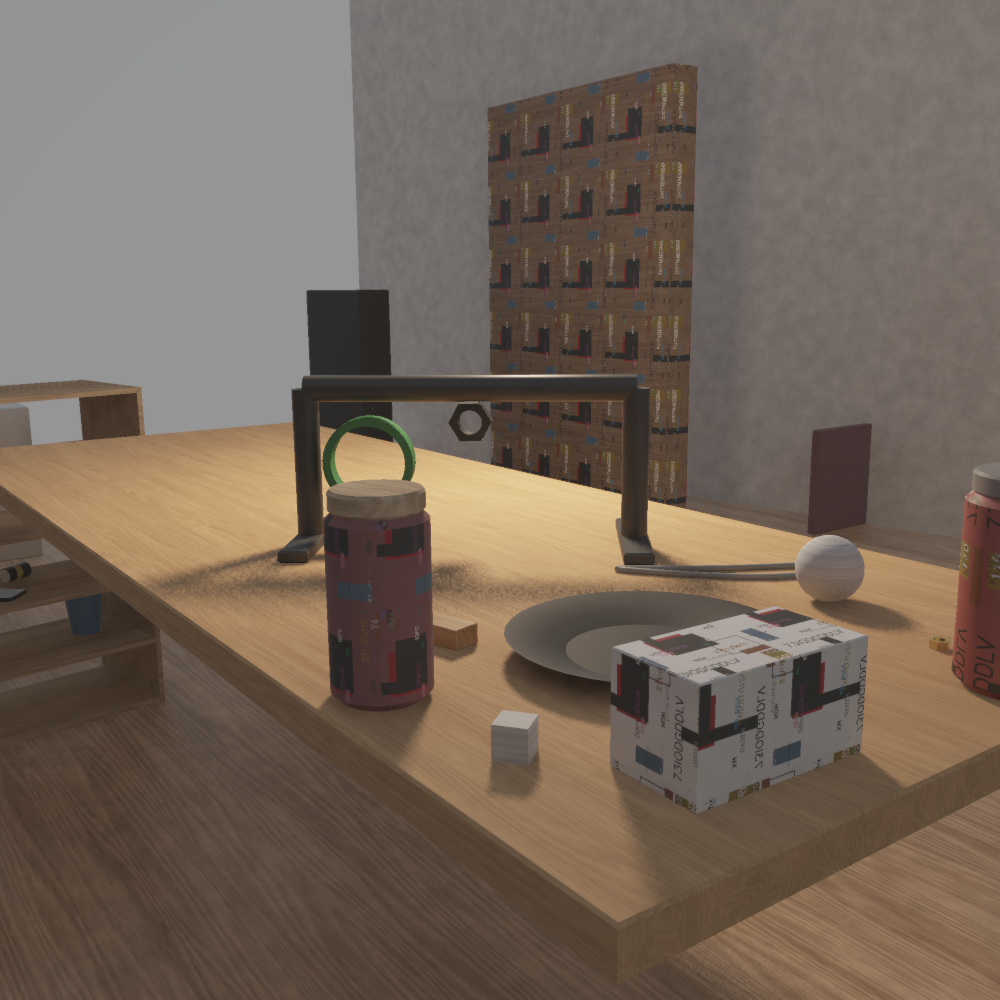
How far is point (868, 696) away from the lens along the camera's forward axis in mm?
694

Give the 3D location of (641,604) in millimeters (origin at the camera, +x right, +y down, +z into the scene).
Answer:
(114, 84, 854)

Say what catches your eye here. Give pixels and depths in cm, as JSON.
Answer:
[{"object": "jar", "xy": [379, 594], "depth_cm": 65.5}, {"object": "nut", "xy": [465, 434], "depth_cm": 108.6}]

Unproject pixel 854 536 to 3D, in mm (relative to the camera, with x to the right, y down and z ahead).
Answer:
(1304, 134, 3891)

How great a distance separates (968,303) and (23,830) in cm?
334.2

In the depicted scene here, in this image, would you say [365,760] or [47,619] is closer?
[365,760]

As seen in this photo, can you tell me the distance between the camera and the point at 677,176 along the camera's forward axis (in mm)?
2746

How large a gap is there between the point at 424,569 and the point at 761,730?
0.758 feet

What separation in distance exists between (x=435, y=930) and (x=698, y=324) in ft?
11.133

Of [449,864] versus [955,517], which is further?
[955,517]

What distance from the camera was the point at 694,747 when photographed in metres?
0.536

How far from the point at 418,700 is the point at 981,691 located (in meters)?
0.367

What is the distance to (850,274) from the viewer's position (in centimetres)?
399.1

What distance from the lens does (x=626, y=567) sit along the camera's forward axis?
0.992 meters

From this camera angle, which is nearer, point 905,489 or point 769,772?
point 769,772

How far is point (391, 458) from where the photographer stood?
166.6 centimetres

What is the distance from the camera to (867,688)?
2.322 feet

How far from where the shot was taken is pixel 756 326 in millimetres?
4304
